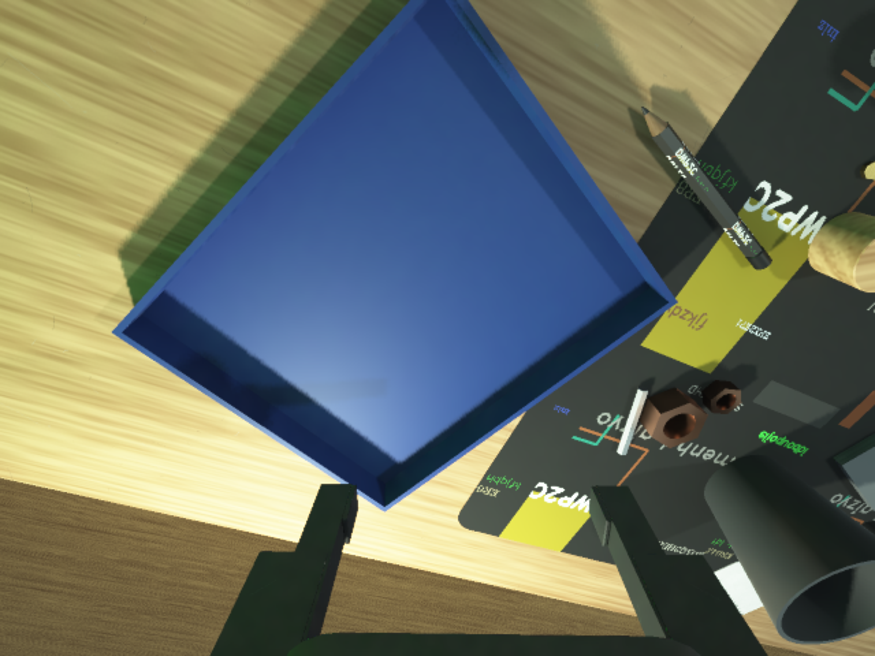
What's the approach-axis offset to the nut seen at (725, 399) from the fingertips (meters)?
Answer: 0.124 m.
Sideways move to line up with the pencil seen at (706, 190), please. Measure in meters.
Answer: 0.118 m to the right.
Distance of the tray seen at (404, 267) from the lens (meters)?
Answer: 0.238 m.
